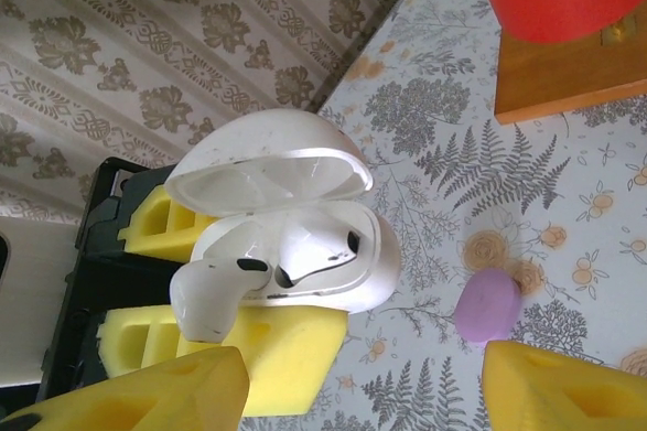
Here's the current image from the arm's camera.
Question: Which side of the fingers is the lilac case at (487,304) on, and how far over (m)? Number only. Positive means right.
Answer: 0.098

Question: Which side of the fingers is the raised earbud on, and how far over (m)? Number only. Use signs: + is right.
Answer: -0.029

Question: Tell me the along-axis distance from the gripper's tips to the lilac case. Answer in m. Number only.
Answer: 0.186

